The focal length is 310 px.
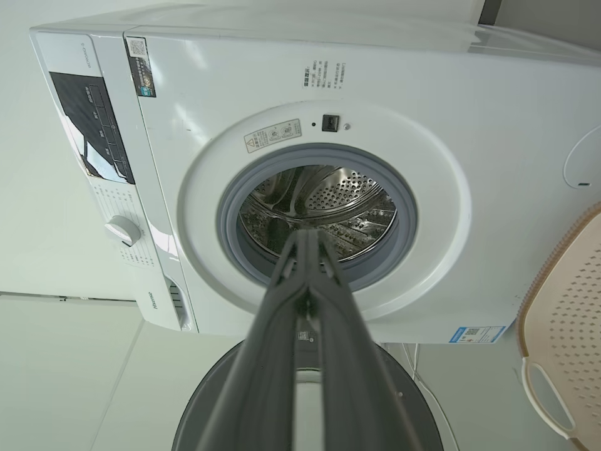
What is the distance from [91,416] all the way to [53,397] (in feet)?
0.57

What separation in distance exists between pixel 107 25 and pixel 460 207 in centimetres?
54.9

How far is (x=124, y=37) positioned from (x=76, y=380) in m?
1.28

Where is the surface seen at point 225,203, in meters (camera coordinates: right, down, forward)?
(-0.121, -0.036, 0.498)

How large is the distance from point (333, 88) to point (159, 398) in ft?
3.92

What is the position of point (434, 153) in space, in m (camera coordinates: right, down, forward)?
(0.191, -0.103, 0.439)

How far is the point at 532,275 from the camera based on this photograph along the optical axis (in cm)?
58.4

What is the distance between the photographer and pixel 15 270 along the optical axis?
54.99 inches

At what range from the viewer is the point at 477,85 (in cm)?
36.6

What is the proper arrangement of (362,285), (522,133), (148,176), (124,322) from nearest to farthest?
1. (522,133)
2. (148,176)
3. (362,285)
4. (124,322)

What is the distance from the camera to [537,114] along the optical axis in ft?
1.27

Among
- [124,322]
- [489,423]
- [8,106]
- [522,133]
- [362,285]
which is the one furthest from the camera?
[124,322]

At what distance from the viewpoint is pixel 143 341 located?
4.235 ft

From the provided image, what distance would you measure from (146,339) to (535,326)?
1.35 m

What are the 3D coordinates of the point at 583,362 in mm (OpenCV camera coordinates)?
(446, 217, 465)

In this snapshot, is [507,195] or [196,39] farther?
[507,195]

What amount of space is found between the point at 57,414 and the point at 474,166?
4.693ft

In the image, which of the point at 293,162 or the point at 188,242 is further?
the point at 188,242

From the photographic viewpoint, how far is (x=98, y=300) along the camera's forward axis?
1.46 metres

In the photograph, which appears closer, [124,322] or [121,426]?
[121,426]

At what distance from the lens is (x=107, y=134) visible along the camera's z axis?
16.81 inches

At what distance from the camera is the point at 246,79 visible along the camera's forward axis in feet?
1.19

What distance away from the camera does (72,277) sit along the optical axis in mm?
1420
